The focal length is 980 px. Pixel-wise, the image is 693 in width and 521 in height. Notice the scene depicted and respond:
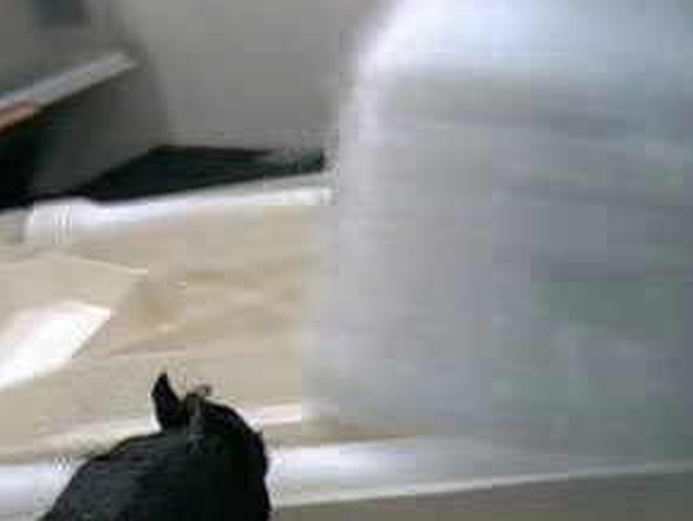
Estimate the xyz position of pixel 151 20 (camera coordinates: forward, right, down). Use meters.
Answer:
(0.863, -0.158, -0.199)

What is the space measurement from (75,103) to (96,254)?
0.900 ft

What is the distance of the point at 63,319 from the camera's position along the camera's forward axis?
1.913 feet

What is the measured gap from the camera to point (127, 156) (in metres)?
0.924

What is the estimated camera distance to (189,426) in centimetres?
9.8

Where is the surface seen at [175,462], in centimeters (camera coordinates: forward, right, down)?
(8.9, -1.5, 1.8)

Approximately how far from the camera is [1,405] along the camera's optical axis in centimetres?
47.5

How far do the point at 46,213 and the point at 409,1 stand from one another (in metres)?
0.588

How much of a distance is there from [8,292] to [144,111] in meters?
0.321

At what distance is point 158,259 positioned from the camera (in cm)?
62.7

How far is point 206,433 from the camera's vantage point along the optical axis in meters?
0.097

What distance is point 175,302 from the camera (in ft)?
1.842

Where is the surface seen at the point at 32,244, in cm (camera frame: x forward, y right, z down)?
(65.5, -19.5, -0.8)

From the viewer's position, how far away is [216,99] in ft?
2.830

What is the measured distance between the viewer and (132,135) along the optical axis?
922mm

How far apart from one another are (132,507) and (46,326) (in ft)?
1.715
